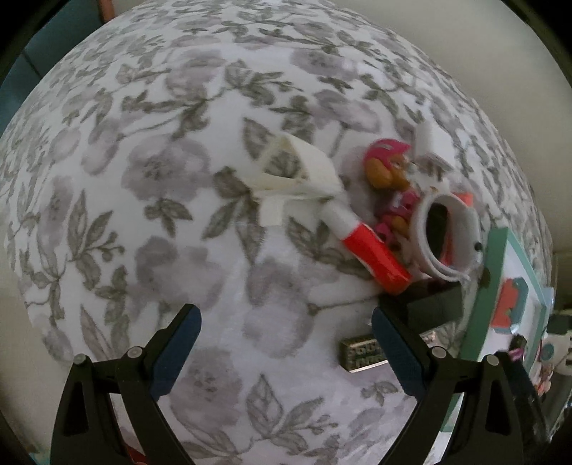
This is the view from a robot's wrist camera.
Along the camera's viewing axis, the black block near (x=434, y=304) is eleven centimetres out.
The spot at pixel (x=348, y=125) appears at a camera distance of sixteen centimetres.
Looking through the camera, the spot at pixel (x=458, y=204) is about eleven centimetres away.
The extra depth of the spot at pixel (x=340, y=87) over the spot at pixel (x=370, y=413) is four centimetres.
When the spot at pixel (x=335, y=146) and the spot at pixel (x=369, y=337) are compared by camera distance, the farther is the spot at pixel (x=335, y=146).
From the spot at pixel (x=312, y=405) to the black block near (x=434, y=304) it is eleven centimetres.
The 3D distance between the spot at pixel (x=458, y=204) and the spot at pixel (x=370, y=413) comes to seventeen centimetres.
